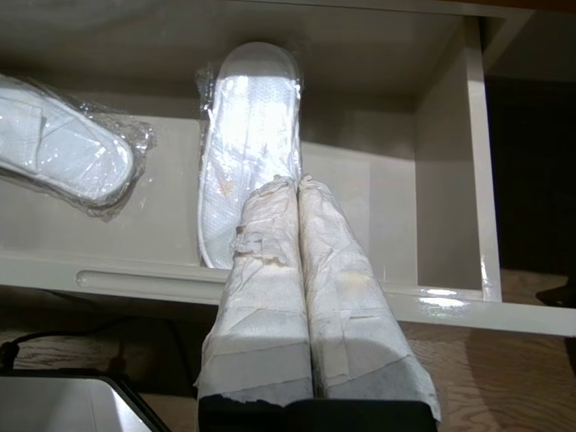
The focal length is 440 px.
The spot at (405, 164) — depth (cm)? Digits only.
48.7
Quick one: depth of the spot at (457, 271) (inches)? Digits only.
14.1
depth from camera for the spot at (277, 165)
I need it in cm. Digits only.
41.5
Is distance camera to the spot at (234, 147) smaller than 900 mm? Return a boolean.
true
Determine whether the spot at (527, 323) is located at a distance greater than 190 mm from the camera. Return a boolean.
true
